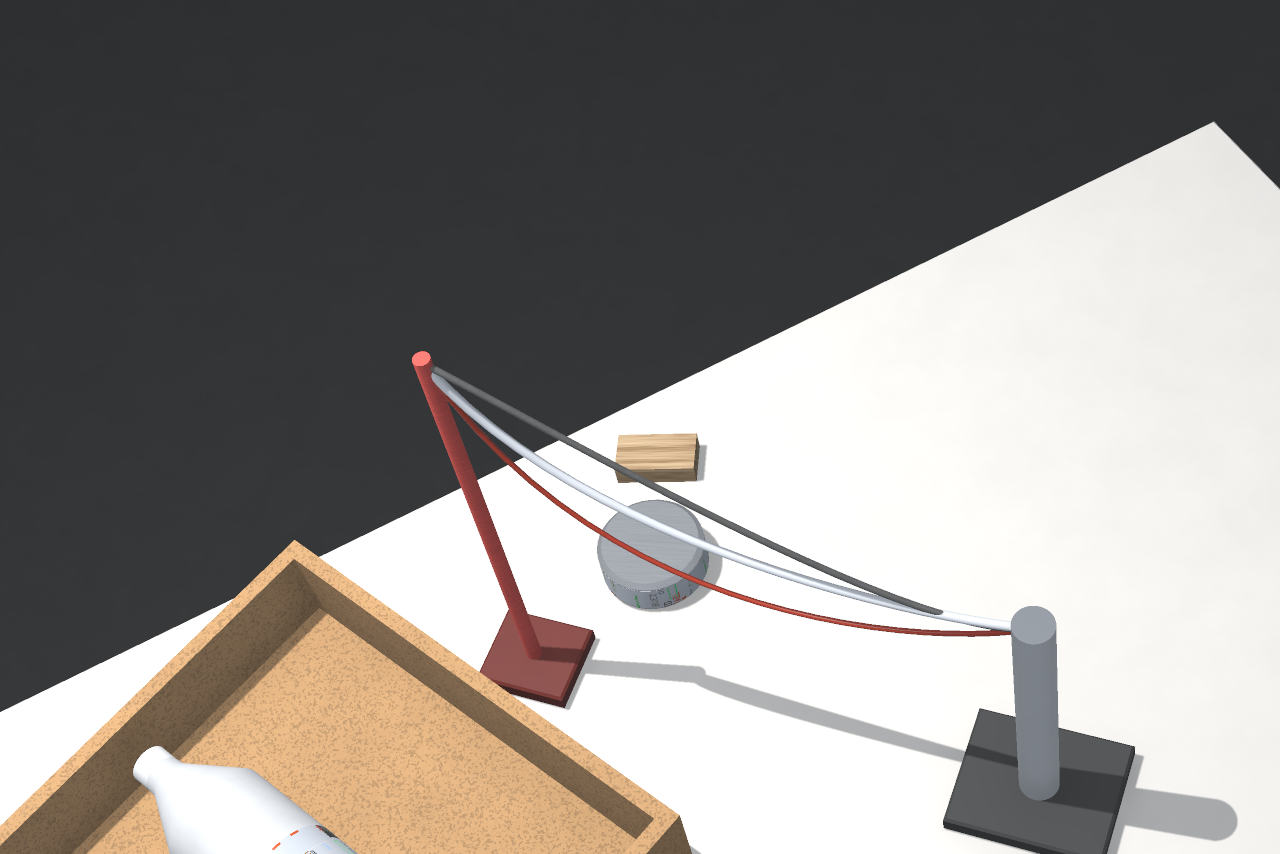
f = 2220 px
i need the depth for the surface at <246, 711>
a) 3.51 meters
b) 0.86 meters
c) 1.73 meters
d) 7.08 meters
c)
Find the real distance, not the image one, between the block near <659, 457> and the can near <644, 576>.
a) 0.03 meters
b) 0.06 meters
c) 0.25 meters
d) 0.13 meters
d)
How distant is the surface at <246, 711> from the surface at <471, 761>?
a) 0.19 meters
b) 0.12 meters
a)
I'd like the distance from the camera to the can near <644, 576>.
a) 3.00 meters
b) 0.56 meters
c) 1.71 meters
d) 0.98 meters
c)
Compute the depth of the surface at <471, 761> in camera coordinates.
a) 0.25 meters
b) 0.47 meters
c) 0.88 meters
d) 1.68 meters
d)
